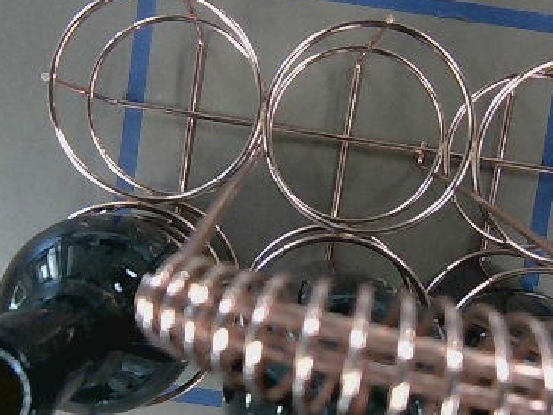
camera to the coiled handle located at x=467, y=368 distance pls
Answer in mm. Leave out the unit.
77
Which is the far one, the surface at x=43, y=330 or the surface at x=140, y=254?
surface at x=140, y=254
From the camera, how far is the surface at x=38, y=380 (mm)? Leave out the unit.
150
How far does the surface at x=351, y=202 lie from the point of view of this shot (mm)? Leave out the unit.
394
